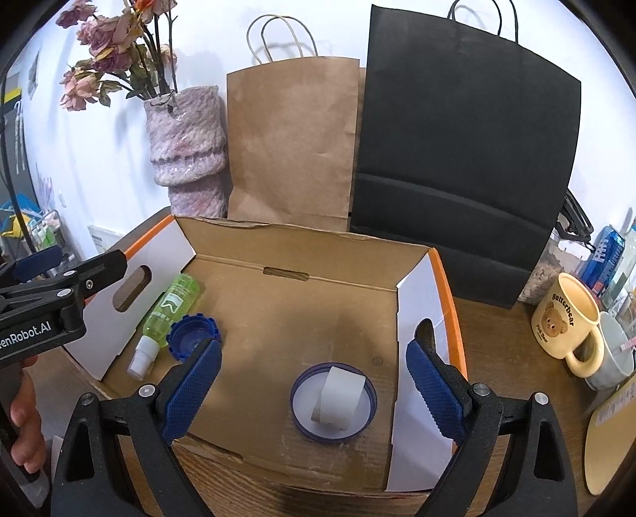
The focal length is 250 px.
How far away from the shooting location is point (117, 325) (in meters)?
0.19

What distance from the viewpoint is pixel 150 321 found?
0.645ft

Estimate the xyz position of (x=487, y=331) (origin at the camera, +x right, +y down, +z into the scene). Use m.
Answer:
(0.208, 0.074, 0.232)

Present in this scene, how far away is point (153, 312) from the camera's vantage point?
20.2 cm

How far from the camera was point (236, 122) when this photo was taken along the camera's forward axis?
302 mm

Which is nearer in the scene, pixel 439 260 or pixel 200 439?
pixel 200 439

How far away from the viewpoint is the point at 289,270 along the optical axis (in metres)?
0.30

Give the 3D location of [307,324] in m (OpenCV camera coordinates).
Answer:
(-0.007, 0.056, 0.243)

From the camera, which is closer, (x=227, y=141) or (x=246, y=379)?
(x=246, y=379)

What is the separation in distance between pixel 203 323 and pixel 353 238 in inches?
6.88

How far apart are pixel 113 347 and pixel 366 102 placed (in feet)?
1.17

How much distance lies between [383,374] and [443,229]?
0.17 metres

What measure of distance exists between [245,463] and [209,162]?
36.9 centimetres

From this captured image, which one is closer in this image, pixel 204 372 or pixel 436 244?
pixel 204 372

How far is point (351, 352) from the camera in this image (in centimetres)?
21.7

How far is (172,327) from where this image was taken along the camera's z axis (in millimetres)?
203

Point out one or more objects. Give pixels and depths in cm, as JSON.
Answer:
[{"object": "round blue-rimmed lid", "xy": [304, 399], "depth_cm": 17.0}]

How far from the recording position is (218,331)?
208 millimetres
